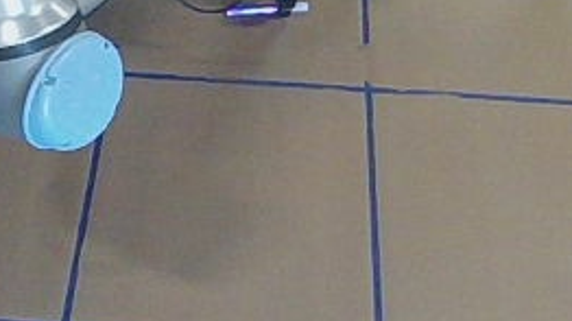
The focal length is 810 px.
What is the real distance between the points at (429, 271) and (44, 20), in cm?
62.5
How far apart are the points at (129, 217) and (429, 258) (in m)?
0.41
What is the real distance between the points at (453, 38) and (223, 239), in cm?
51.4
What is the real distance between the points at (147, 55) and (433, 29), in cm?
46.4
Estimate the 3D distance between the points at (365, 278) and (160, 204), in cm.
29.5
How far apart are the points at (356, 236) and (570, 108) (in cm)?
40.7
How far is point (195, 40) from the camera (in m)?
1.30
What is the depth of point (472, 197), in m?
1.13
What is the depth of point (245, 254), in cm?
108.0
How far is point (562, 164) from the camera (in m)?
1.16
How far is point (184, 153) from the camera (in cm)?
116.7
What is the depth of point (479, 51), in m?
1.28
